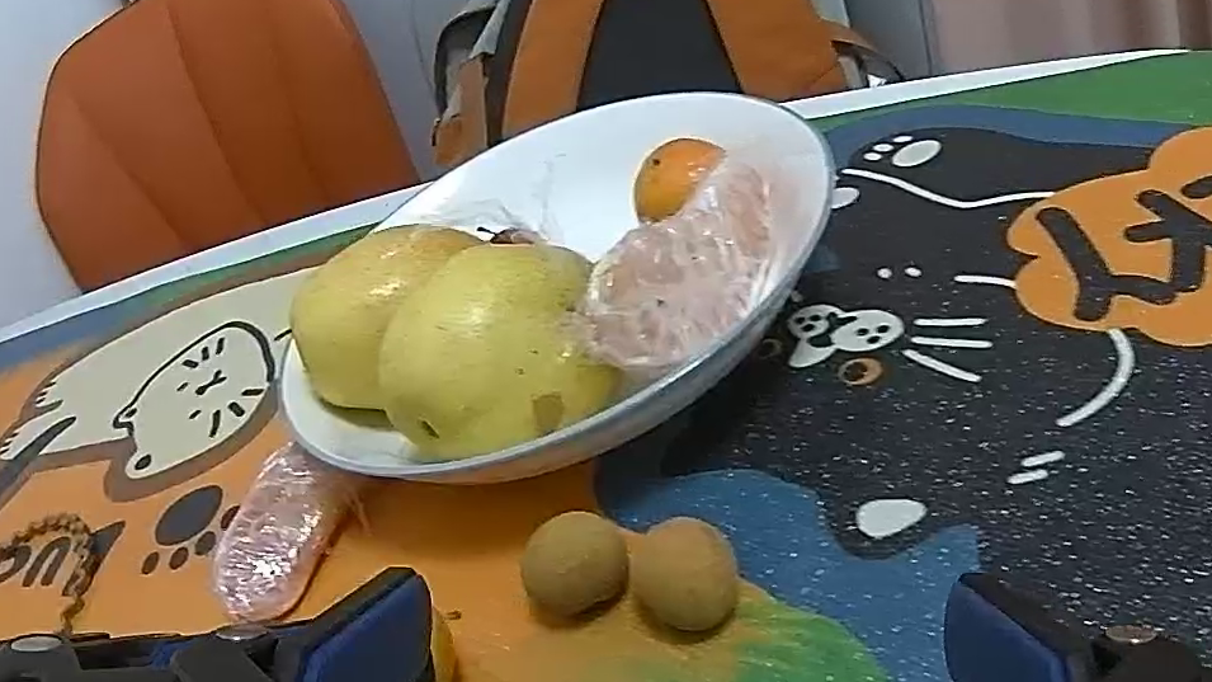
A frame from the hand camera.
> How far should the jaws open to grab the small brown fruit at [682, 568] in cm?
approximately 2.7 cm
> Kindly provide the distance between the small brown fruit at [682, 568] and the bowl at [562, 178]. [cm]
approximately 21.9 cm
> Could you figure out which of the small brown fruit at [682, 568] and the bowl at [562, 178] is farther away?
the bowl
